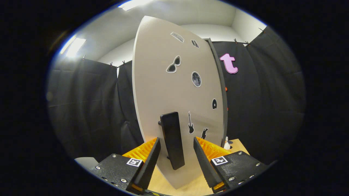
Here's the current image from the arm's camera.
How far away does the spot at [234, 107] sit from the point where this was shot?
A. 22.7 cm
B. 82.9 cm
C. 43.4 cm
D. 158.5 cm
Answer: B. 82.9 cm
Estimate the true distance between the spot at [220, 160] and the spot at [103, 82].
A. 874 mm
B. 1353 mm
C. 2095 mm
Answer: B. 1353 mm
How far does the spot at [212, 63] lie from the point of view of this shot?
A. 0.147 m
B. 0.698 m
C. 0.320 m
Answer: C. 0.320 m
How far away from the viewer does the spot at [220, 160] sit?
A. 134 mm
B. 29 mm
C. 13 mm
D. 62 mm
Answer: D. 62 mm
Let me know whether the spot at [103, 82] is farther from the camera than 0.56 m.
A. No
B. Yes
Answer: B. Yes
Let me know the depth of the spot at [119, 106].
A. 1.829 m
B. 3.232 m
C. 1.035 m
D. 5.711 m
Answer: C. 1.035 m
